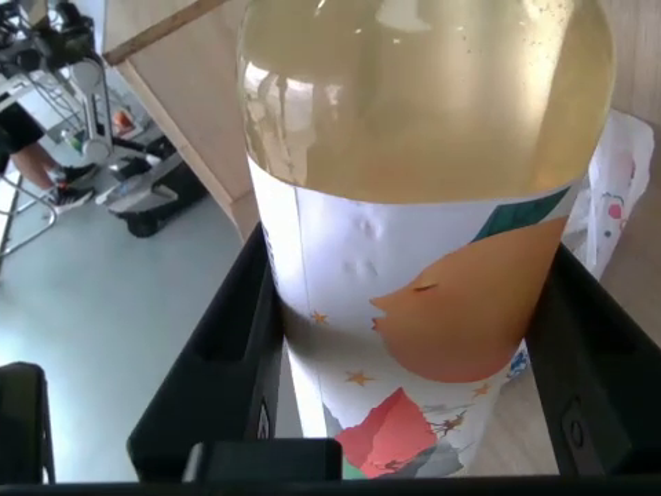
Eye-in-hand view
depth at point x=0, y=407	0.49 m
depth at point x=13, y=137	2.33 m
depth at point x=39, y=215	2.82 m
